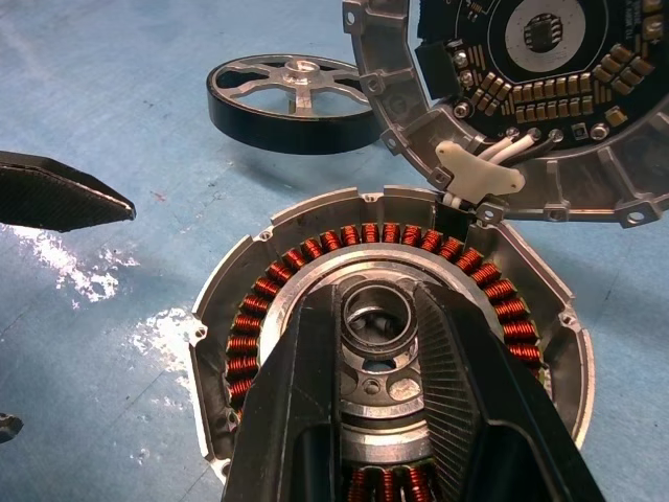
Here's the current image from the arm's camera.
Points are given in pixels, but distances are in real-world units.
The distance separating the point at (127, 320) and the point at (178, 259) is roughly three centimetres.
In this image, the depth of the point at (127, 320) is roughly sixteen centimetres.
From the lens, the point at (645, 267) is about fourteen centimetres away.
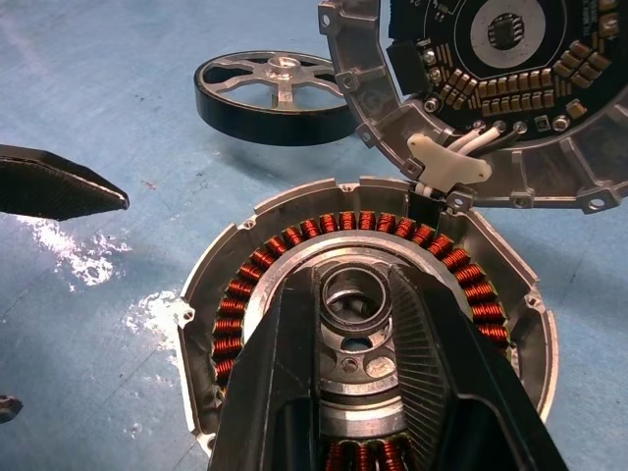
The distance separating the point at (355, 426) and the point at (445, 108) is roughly nine centimetres.
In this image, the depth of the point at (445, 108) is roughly eleven centimetres.
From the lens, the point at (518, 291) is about ten centimetres away.
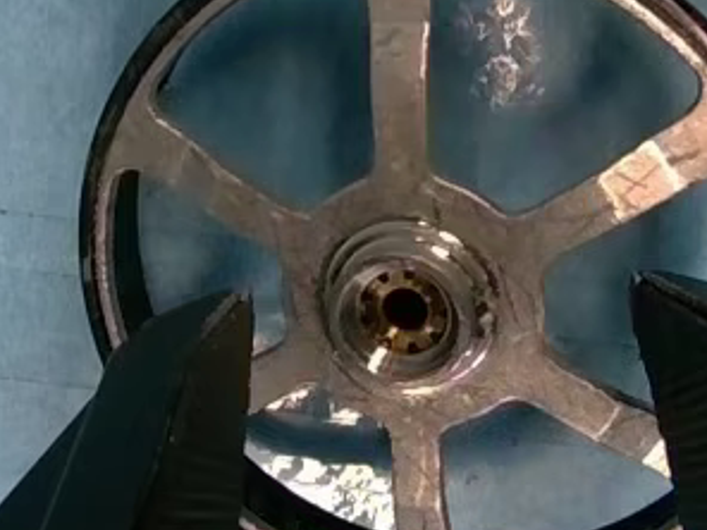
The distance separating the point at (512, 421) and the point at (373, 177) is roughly four centimetres.
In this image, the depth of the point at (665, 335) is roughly nine centimetres.
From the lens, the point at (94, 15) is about twelve centimetres away.
